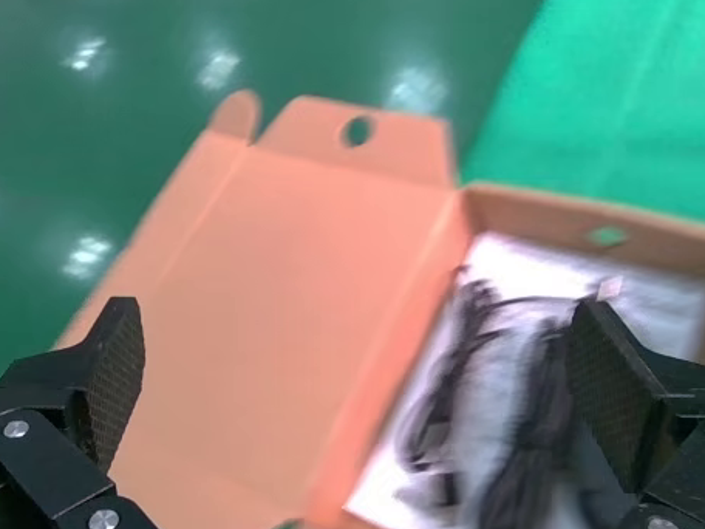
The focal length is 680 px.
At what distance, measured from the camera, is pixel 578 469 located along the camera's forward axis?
0.351 m

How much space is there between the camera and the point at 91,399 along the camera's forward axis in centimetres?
12.0

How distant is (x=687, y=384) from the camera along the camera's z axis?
12.4 cm

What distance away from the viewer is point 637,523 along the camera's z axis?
8.6cm
